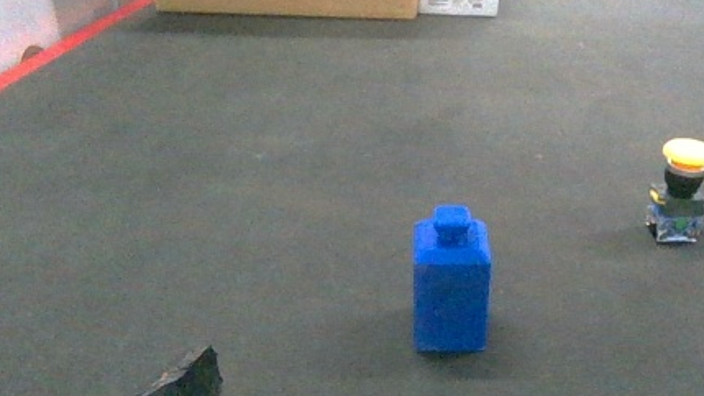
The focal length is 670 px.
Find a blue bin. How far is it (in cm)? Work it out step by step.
Location: (453, 248)
Opposite edges: (452, 204), (452, 352)
Span in pixels = 352 - 204 = 148 px
Actual span ≈ 9.4 cm
Distance = focal length · actual span / span in pixels = 670 · 9.4 / 148 = 42.6 cm
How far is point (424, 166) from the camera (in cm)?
64.7
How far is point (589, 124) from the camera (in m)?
0.753
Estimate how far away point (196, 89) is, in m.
0.828
